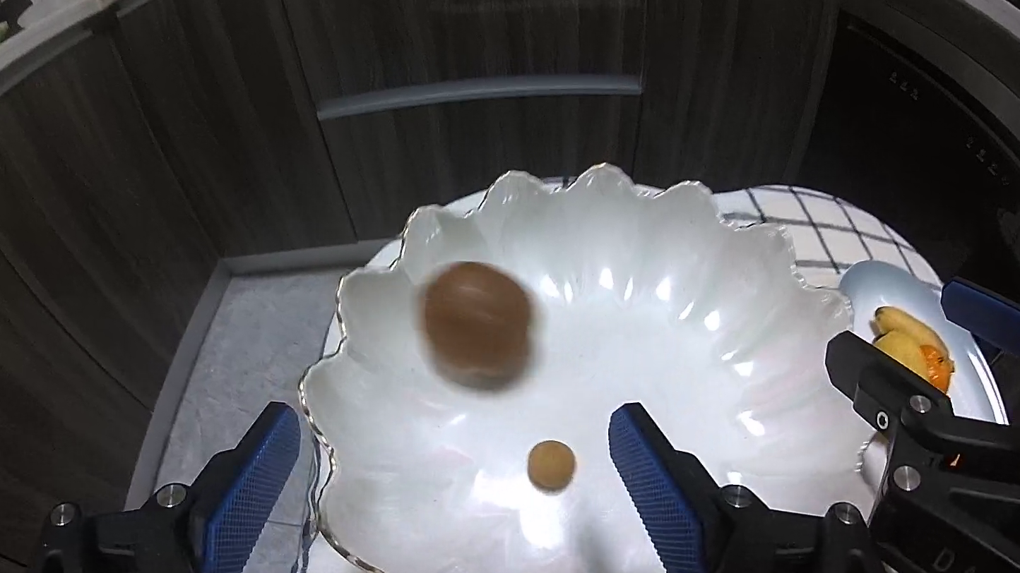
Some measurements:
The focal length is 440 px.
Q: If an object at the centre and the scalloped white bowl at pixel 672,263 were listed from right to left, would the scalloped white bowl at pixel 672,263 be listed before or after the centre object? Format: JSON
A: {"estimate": "before"}
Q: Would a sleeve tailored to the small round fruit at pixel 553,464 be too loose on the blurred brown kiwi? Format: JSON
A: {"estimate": "no"}
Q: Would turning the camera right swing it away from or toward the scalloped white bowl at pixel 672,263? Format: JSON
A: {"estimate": "toward"}
